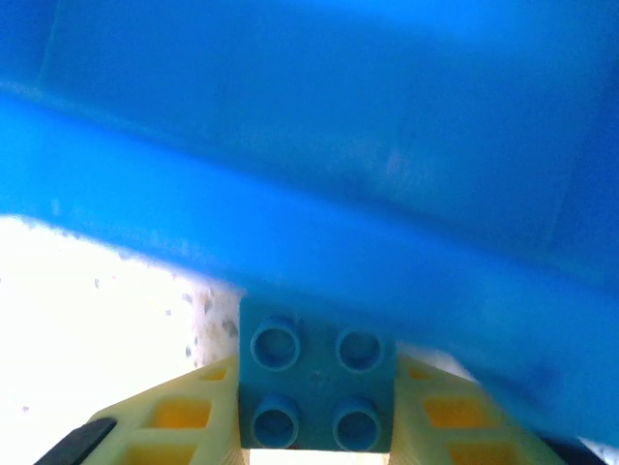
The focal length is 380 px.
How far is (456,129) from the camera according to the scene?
0.09 m

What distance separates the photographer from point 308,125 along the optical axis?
0.09 metres

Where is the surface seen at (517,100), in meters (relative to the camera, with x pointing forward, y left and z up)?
(0.088, -0.048, 0.032)

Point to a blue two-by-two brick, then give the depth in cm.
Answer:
(318,382), 7.1 cm

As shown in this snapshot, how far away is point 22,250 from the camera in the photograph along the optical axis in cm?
9.5

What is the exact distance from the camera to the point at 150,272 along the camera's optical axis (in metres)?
0.10

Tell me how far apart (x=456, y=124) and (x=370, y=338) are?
54 mm

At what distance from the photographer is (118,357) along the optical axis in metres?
0.10

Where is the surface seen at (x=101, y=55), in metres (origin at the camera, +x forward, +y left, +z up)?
(0.089, 0.050, 0.043)

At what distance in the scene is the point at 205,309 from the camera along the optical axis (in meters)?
0.10

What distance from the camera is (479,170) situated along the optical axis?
0.09 metres

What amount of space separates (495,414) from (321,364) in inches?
1.21

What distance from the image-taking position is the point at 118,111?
3.55 inches

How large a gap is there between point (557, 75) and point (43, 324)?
0.14 m

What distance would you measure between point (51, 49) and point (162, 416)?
0.287 ft
